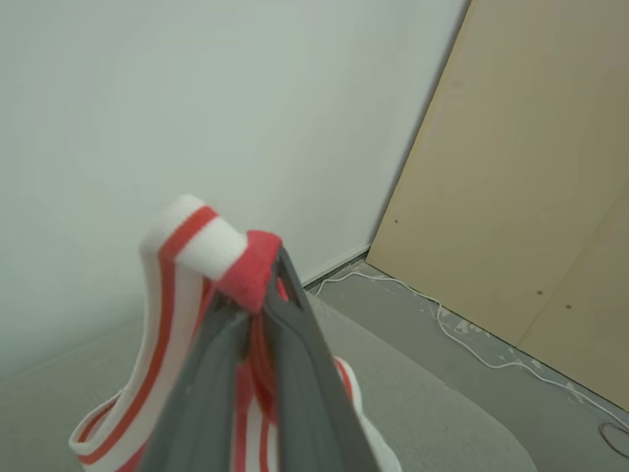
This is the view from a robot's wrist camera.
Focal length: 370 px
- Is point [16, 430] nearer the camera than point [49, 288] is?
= yes
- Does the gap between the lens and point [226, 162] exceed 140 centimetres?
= no
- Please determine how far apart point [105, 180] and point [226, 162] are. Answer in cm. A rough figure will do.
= 21
